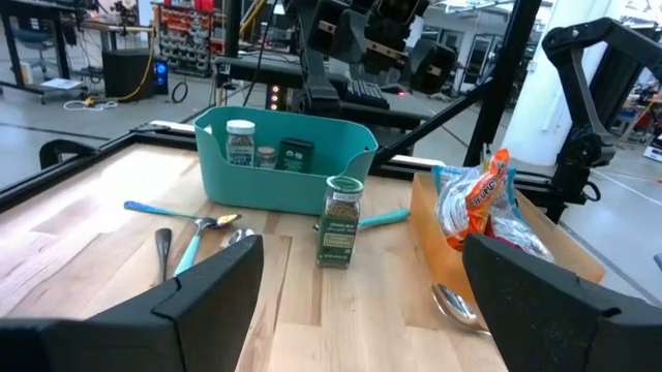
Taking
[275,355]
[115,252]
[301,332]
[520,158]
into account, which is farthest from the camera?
[520,158]

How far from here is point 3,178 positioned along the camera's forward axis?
2.293 m

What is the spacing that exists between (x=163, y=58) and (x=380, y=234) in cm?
549.8

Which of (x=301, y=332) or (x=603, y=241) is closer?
(x=301, y=332)

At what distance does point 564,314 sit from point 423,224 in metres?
0.434

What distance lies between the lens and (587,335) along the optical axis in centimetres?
6.1

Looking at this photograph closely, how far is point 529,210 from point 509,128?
3.601 m

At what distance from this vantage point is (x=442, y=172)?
557mm

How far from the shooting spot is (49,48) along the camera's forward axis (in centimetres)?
403.2

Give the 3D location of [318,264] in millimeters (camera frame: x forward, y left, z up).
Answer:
(417, 20, -92)

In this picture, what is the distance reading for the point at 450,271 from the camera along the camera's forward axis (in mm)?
388

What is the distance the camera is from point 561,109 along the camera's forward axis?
10.738 feet

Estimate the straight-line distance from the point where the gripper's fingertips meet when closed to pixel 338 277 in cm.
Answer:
30.8

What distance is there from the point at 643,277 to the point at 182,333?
9.659 ft

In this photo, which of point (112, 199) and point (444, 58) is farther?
point (112, 199)

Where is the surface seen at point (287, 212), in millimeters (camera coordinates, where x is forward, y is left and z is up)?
(528, 74, -35)

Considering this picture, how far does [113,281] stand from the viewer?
1.121 feet

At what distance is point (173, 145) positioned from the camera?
712 millimetres

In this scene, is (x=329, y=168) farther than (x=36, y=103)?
No

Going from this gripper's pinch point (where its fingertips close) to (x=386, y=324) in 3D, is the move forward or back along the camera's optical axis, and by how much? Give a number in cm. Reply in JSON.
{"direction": "forward", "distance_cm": 23.7}

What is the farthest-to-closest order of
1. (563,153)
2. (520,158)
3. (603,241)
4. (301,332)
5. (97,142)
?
(520,158)
(97,142)
(603,241)
(563,153)
(301,332)

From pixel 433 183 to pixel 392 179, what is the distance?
0.157m

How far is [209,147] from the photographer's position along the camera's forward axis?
0.463 metres

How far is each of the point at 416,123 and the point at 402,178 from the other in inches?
20.99

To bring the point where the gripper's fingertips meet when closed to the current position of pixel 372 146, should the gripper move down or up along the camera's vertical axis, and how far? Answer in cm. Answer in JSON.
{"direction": "up", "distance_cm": 9.0}

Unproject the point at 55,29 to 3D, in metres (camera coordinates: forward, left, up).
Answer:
(3.883, 3.262, 1.878)

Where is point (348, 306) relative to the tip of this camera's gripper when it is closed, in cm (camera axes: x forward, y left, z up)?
(25.2, -0.5, -10.7)
